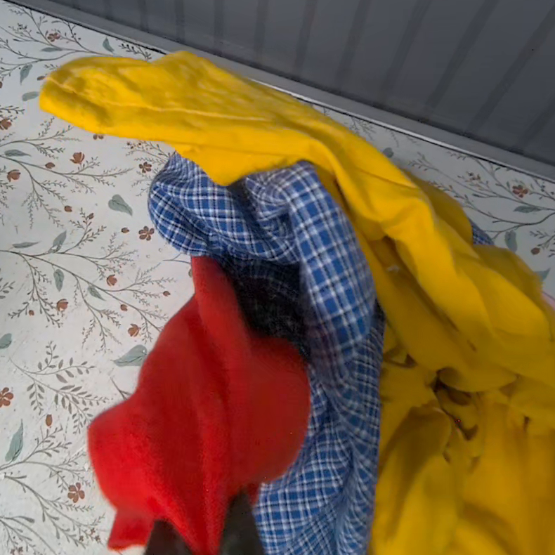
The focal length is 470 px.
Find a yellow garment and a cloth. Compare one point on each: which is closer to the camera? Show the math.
Yellow garment: at (505, 483), depth ~ 27.6 cm
Cloth: at (172, 448), depth ~ 8.3 cm
Comparison: 8.3 < 27.6
Answer: cloth
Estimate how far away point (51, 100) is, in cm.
14.9
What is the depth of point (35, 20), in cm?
65.7
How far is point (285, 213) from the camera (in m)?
0.132
